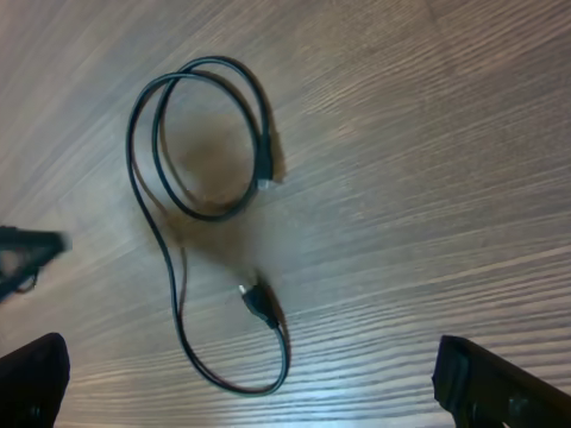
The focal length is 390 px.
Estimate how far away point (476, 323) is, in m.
0.271
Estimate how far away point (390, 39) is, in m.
0.267
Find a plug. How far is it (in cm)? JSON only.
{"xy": [256, 296], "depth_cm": 35.8}
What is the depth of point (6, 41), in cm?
50.7
